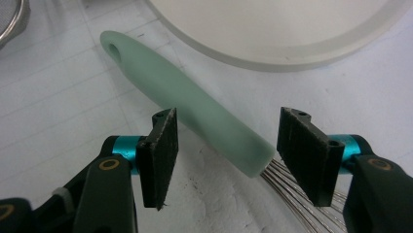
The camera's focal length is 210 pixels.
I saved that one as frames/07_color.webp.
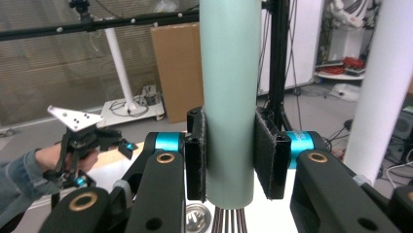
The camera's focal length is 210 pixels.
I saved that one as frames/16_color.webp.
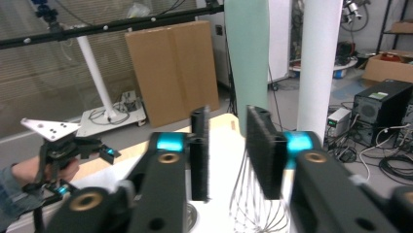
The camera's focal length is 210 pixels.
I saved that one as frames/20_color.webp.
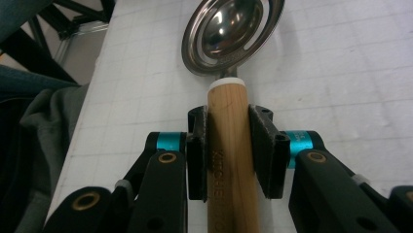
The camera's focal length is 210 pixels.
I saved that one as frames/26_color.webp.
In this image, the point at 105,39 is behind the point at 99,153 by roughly 55 mm.
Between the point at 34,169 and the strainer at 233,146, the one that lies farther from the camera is the point at 34,169.
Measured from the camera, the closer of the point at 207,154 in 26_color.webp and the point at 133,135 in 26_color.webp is the point at 207,154 in 26_color.webp.
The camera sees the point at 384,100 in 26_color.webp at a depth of 109 mm.
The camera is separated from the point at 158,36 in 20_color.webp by 1762 mm.
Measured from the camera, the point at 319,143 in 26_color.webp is 72 mm away.
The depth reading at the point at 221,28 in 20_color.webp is 2155 mm.
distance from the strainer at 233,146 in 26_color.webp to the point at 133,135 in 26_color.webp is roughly 81 mm
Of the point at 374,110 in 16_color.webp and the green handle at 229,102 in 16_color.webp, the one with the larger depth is the point at 374,110 in 16_color.webp.
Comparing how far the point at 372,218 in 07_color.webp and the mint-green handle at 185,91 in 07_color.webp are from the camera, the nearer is the point at 372,218 in 07_color.webp.
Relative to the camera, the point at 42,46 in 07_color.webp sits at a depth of 145 mm.
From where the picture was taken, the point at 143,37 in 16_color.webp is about 2360 mm away.
